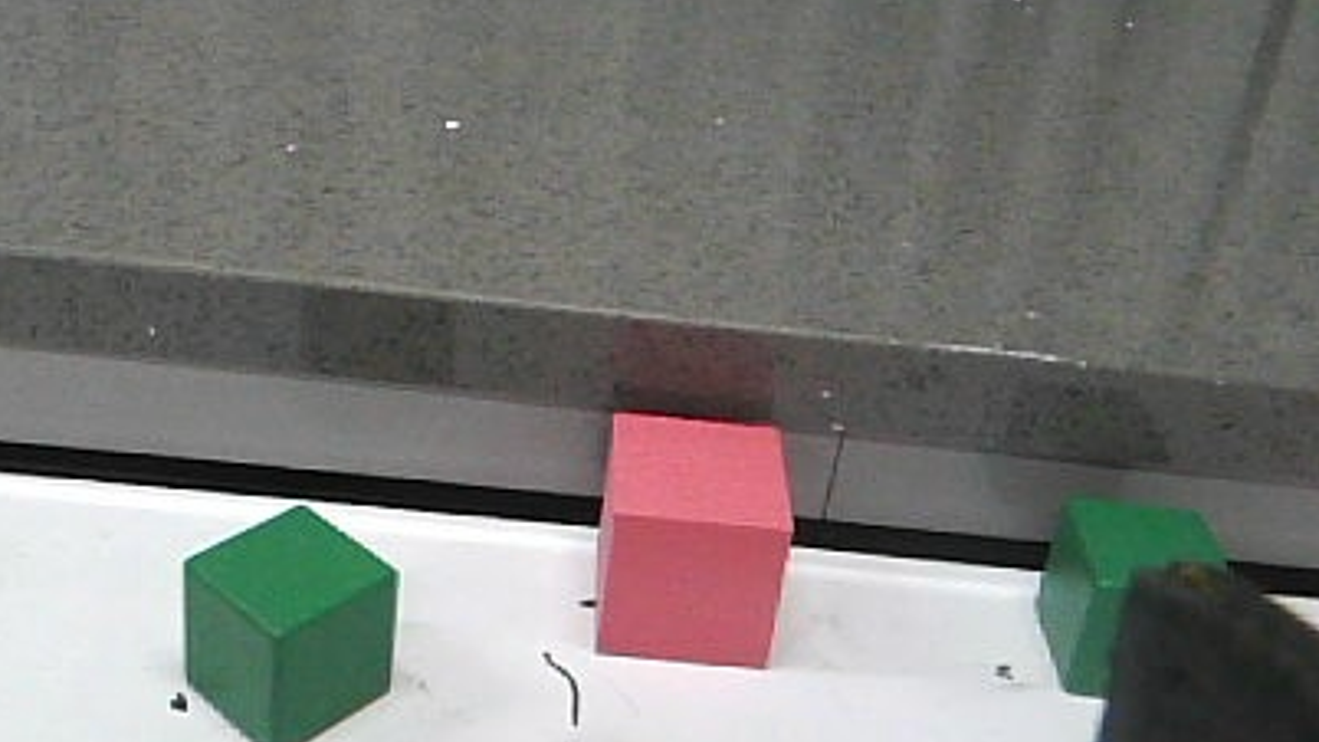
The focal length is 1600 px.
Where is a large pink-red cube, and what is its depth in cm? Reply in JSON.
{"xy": [697, 530], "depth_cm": 51.9}
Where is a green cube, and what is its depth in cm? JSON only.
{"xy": [287, 605], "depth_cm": 47.9}
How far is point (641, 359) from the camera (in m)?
0.57
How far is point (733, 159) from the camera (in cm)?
69.3
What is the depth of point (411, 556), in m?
0.58
